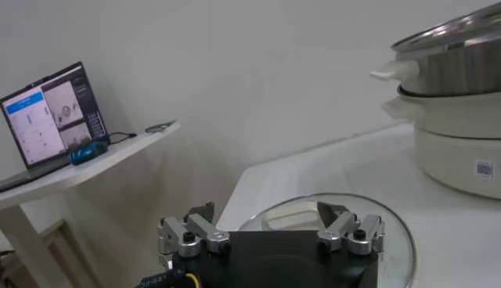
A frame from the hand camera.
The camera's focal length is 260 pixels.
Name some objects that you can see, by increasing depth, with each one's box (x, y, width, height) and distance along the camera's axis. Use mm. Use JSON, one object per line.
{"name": "glass pot lid", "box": [240, 193, 176, 95], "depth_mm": 292}
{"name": "white electric steamer pot", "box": [370, 3, 131, 196], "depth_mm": 307}
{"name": "laptop", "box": [0, 62, 106, 130], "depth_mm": 763}

